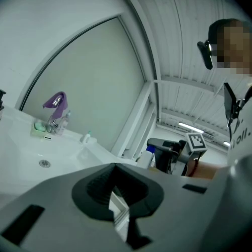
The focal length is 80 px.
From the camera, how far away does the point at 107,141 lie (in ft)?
4.335

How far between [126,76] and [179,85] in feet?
4.383

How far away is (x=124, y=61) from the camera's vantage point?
0.980 meters

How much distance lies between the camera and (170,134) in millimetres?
3722

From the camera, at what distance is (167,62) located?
4.313 feet

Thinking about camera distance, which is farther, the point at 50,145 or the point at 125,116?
the point at 125,116

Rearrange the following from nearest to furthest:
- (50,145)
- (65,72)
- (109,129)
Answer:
(50,145) → (65,72) → (109,129)

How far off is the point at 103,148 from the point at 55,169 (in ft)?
1.565

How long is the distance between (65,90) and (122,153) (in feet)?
4.875

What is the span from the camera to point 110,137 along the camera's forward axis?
1.366 m

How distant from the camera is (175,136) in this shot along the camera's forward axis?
359.7 centimetres

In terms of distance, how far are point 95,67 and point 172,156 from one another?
997mm

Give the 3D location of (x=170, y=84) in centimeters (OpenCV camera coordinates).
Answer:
(123.9, -111.7, 183.0)

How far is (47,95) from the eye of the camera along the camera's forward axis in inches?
15.93

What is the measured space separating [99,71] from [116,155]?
1431 millimetres

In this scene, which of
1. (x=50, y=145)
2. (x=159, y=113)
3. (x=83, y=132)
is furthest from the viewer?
(x=159, y=113)

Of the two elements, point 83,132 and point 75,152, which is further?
point 83,132

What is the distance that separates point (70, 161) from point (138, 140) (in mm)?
2075

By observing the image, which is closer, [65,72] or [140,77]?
[65,72]

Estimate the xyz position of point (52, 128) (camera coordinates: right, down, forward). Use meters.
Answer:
(-0.448, 0.016, 0.346)

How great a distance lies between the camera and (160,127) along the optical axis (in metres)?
3.946

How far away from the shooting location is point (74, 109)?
66.5 cm

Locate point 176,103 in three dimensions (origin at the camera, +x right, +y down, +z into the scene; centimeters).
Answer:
(173.6, -76.3, 236.3)
